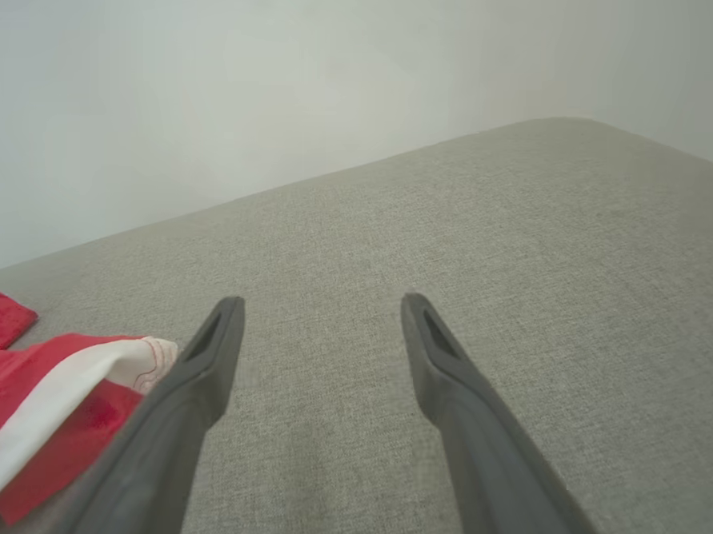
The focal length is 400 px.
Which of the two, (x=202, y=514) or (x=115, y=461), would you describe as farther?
(x=202, y=514)

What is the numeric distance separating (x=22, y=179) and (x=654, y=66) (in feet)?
3.042

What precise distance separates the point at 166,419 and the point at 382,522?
0.107 m

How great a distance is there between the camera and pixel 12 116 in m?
0.510

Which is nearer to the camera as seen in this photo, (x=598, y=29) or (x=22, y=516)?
(x=22, y=516)

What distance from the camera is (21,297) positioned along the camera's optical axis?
327 millimetres

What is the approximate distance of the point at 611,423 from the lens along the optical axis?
6.06 inches

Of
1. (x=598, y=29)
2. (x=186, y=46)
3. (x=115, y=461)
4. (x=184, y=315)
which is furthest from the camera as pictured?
(x=598, y=29)

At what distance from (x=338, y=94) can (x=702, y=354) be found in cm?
50.6

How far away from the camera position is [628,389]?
0.535ft

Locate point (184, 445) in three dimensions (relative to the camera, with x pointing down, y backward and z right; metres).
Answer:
(0.034, -0.070, -0.032)

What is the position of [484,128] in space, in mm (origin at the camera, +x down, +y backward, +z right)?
(-204, -604, 189)

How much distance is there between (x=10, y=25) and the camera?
46.5 centimetres

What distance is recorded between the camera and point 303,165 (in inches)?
23.48

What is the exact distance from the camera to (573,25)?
1.815ft

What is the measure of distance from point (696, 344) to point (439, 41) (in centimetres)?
49.7

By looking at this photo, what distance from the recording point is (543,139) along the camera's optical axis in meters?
0.400

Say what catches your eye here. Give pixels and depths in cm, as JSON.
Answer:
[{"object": "white wall", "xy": [144, 99], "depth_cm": 52.6}, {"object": "grey cushion", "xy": [543, 257], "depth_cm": 23.8}]
